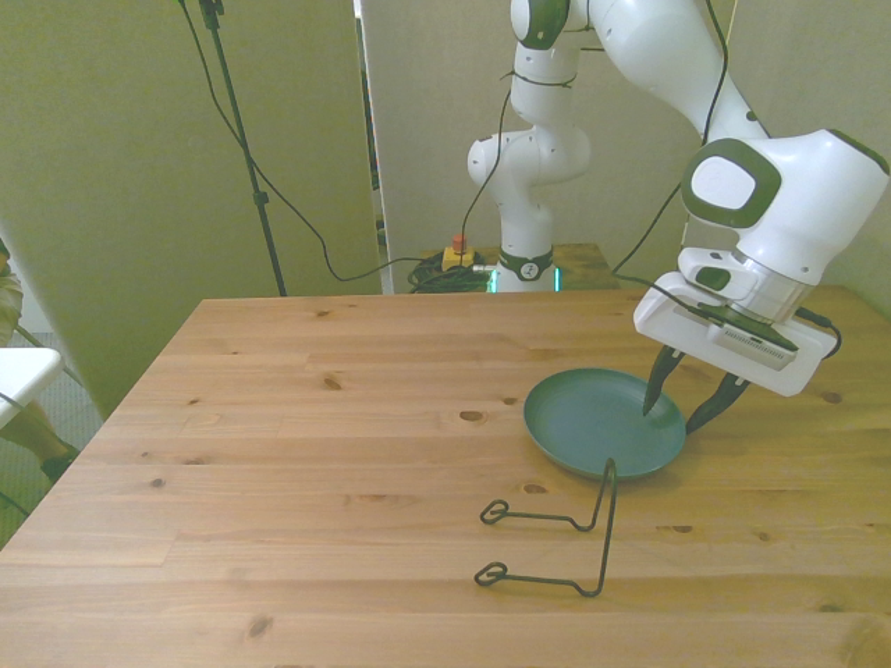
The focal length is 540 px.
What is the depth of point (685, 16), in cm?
61.8
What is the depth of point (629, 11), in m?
0.634
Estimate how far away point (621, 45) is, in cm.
65.2
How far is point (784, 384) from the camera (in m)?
0.597
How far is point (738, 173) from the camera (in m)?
0.541
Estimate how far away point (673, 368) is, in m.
0.629
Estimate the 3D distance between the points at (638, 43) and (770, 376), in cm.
41.2
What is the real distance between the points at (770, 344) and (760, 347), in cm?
1.0
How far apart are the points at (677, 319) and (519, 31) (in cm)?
48.2
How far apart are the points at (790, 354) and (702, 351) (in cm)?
8.7
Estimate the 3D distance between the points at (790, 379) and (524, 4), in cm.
59.1
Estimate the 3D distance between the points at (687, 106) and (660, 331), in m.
0.307
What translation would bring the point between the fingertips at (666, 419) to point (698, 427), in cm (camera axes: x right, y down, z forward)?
3.1, 0.7, -1.8
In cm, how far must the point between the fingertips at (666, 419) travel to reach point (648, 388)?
5.3
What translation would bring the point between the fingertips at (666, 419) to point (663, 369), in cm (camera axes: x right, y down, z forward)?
-1.8, -6.4, -3.6
